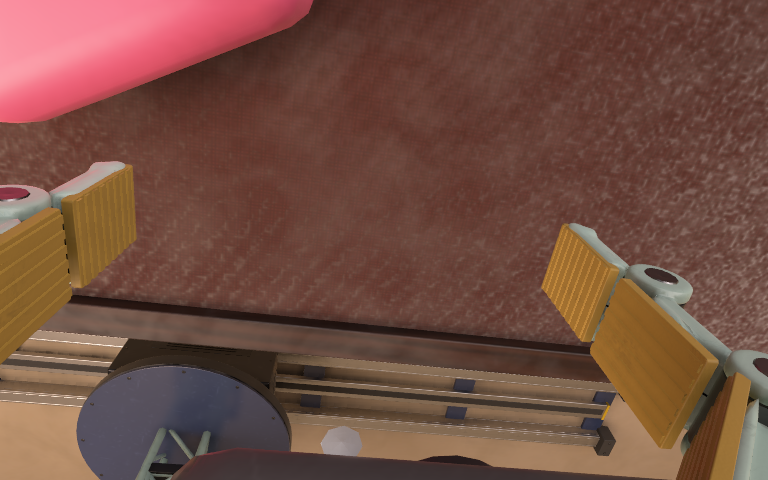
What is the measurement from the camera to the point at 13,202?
5.53 inches

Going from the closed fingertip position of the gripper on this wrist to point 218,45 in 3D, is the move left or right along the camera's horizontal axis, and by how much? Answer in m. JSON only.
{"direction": "left", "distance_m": 0.060}

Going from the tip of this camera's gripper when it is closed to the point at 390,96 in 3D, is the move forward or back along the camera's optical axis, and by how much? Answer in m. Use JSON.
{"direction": "forward", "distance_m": 0.125}

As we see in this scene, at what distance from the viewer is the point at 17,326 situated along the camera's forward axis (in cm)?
13.1

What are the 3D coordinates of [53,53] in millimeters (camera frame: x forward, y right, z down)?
(200, -137, -77)

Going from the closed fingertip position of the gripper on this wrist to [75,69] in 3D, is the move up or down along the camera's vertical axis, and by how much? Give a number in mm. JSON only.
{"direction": "up", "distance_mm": 68}

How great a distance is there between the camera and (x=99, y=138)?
1.091 feet

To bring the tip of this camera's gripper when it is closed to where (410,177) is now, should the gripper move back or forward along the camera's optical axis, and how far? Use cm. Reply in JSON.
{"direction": "forward", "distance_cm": 15.1}

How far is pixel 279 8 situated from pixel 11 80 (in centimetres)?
11.7

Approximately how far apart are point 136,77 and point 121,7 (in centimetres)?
3.2

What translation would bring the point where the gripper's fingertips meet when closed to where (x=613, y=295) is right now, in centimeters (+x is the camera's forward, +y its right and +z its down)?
(-3.9, 9.2, 2.3)

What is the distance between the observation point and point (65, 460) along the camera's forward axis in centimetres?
150.3

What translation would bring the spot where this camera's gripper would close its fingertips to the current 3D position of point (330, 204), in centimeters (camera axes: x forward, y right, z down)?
(15.7, -2.7, -2.2)

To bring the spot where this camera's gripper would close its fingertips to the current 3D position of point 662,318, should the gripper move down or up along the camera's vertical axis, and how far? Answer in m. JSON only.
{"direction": "down", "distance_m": 0.028}

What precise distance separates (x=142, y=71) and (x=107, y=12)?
0.088 ft

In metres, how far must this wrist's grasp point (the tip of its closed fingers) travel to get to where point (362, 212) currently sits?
0.162

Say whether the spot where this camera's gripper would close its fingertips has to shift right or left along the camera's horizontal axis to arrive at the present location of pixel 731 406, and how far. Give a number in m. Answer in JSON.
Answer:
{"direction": "right", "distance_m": 0.091}

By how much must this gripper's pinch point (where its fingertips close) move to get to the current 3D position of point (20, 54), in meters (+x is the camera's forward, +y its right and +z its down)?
(-0.006, -0.136, -0.072)

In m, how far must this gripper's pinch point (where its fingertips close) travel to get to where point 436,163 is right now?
0.165

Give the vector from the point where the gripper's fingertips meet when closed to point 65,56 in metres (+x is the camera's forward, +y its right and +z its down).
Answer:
(-0.004, -0.120, -0.072)
